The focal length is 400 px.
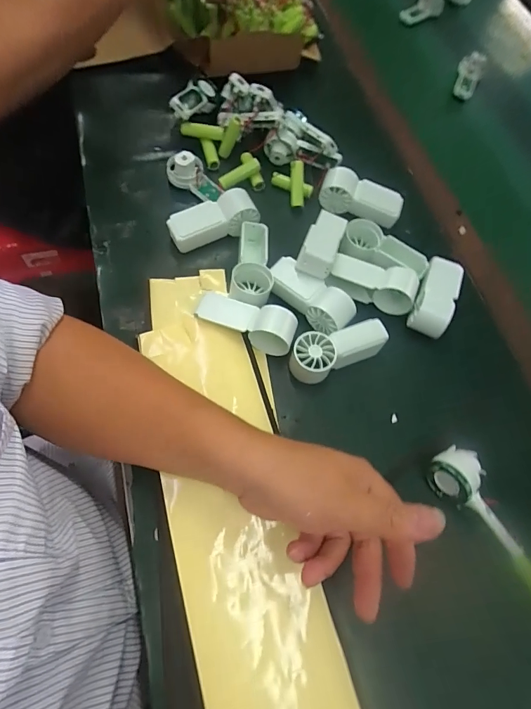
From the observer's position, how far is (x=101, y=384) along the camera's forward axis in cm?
29.1

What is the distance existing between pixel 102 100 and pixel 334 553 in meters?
0.61

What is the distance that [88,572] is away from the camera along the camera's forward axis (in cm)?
28.6

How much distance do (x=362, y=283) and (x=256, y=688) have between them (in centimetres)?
34.2

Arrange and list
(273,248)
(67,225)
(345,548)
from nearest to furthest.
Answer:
1. (345,548)
2. (273,248)
3. (67,225)

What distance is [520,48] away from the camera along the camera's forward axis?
747 mm

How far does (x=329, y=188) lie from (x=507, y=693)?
1.577 ft

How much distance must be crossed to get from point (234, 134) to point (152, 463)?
0.38 metres

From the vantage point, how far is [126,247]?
42.5 cm

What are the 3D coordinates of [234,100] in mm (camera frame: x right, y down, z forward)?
(-38, -309, 486)

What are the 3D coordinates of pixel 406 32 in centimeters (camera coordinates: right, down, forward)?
(25.0, -57.1, 70.8)

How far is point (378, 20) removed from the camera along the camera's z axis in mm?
691

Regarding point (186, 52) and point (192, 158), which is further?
point (186, 52)

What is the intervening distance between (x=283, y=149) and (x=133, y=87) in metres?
0.24

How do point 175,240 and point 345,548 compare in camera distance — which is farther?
point 175,240

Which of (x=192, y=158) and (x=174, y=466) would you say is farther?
(x=192, y=158)

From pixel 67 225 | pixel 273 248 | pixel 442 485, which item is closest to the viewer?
pixel 442 485

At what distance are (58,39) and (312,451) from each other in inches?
17.69

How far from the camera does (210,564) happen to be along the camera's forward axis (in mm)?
304

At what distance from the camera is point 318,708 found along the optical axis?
274 millimetres

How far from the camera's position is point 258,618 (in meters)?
0.29

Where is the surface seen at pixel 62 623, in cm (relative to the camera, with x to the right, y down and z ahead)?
(-13.1, 17.4, 25.8)

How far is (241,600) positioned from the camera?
0.30 m
